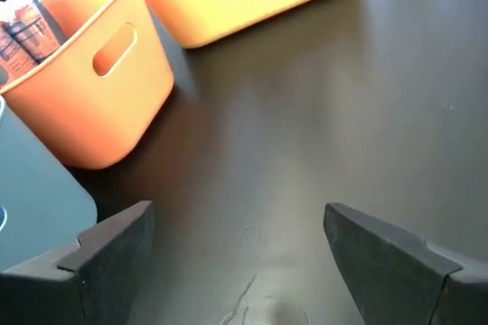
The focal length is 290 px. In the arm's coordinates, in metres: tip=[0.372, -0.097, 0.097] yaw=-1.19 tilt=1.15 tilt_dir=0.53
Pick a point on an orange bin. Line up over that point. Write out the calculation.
Orange bin: pixel (198, 21)
Going straight down, the gripper lands at: (280, 299)
Error right in the picture ≈ -0.036 m
Error up in the picture ≈ 0.305 m
Picture right, in the arm's axes = (cos(yaw), sin(yaw)) = (cos(-1.19), sin(-1.19)) = (0.372, -0.928)
Picture up, in the arm's axes = (-sin(yaw), cos(yaw)) = (0.928, 0.372)
Move = error right × picture right + error up × picture up = -0.036 × (0.372, -0.928) + 0.305 × (0.928, 0.372) = (0.270, 0.147) m
New position = tip + move = (0.372, -0.097) + (0.270, 0.147) = (0.642, 0.050) m
Distance to move = √(0.270² + 0.147²) = 0.307 m
Already lined up (within 0.02 m)? 0.307 ≥ 0.02, so no
